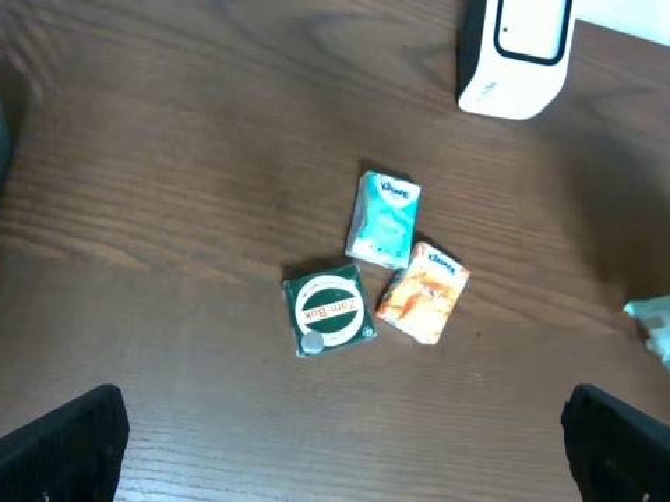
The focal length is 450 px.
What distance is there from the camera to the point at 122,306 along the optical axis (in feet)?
1.162

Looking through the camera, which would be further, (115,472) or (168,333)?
(168,333)

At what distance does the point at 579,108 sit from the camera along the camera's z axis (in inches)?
19.13

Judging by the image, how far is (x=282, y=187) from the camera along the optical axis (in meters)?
0.399

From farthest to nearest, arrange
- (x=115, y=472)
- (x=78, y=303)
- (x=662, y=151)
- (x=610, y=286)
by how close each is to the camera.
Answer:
(x=662, y=151), (x=610, y=286), (x=78, y=303), (x=115, y=472)

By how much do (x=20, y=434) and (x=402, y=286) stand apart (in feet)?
1.057

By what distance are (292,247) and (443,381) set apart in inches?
6.94

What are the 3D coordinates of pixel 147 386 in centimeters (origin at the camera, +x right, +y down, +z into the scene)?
(-14.3, 10.4, 34.7)

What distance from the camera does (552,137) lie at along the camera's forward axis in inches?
18.52

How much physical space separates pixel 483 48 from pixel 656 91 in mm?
269

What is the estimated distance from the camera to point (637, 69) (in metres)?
0.515

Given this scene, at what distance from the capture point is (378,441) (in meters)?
0.374

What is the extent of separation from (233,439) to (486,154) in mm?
349

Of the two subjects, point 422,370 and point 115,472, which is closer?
point 115,472

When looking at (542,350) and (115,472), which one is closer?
(115,472)

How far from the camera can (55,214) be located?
0.357m

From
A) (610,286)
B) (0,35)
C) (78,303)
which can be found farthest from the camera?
(610,286)

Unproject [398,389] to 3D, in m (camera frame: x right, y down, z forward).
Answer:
(0.054, 0.119, 0.386)

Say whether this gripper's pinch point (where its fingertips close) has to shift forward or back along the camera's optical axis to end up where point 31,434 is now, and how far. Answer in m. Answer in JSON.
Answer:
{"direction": "back", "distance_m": 0.021}

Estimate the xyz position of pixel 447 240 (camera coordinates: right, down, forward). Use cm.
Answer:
(10.5, -1.0, 42.2)

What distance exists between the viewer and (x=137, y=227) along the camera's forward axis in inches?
14.49

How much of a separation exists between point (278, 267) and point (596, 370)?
1.047 feet

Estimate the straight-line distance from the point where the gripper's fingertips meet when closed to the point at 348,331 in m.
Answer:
0.269

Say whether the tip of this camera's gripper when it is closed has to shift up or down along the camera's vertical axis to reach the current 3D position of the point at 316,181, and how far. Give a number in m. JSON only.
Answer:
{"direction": "up", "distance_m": 0.096}

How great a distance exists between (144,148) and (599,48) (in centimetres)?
50.1

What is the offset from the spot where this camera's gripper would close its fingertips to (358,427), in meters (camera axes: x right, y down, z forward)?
(0.018, 0.112, 0.278)

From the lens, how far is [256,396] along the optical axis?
0.361 m
